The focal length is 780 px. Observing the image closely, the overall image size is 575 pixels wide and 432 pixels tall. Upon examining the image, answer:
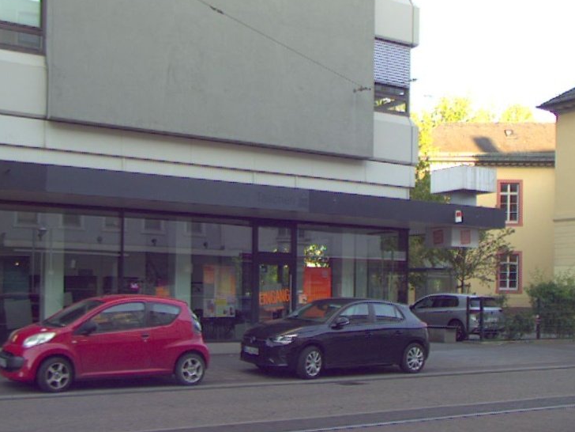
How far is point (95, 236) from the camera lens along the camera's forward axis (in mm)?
20123

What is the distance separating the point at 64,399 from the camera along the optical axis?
10206 millimetres

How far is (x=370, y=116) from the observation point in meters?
21.3

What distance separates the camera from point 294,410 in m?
9.62

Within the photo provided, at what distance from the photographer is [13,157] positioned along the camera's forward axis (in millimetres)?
13917

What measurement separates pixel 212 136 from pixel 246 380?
23.1 ft

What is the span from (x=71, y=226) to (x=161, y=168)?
3663mm

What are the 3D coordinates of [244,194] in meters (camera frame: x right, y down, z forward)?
(-0.96, -0.44, 16.76)

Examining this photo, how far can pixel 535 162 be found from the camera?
155 ft

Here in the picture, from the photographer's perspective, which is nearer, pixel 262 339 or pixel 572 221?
pixel 262 339

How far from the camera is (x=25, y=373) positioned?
11.5m

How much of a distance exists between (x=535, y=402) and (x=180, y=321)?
5792 mm

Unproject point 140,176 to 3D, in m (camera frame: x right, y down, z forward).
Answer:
(-2.93, -0.75, 15.35)

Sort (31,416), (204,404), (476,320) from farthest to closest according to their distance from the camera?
1. (476,320)
2. (204,404)
3. (31,416)

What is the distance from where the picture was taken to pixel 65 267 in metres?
19.7

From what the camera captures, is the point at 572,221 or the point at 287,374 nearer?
the point at 287,374

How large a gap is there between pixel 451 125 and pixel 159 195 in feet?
119

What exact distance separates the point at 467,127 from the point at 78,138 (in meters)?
36.1

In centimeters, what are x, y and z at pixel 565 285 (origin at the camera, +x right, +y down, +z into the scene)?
(905, 221, 2615)

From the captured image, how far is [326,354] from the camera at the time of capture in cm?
1473

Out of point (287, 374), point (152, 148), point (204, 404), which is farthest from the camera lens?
point (152, 148)

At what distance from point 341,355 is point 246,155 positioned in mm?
6092

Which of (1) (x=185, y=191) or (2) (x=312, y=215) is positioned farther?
(2) (x=312, y=215)
